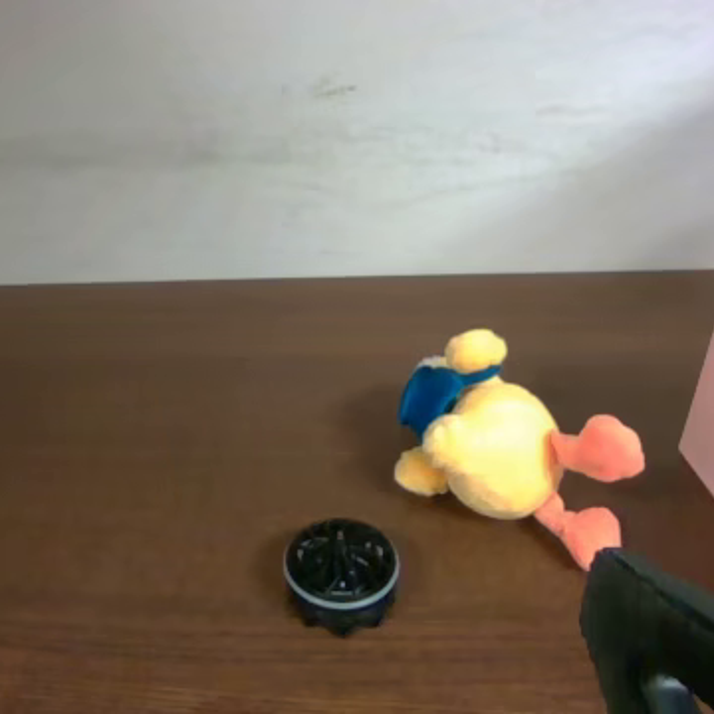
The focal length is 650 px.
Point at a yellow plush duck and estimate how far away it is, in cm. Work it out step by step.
Pixel: (494, 455)
Endpoints: (407, 391), (608, 481)
Apparent size = sqrt((608 - 407)**2 + (481 - 391)**2) = 220 px
Physical size ~ 10.7 cm
Depth = focal length * physical size / apparent size = 650 * 10.7 / 220 = 31.6 cm
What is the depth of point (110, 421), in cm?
43.8
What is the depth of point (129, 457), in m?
0.404
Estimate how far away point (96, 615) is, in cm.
30.0
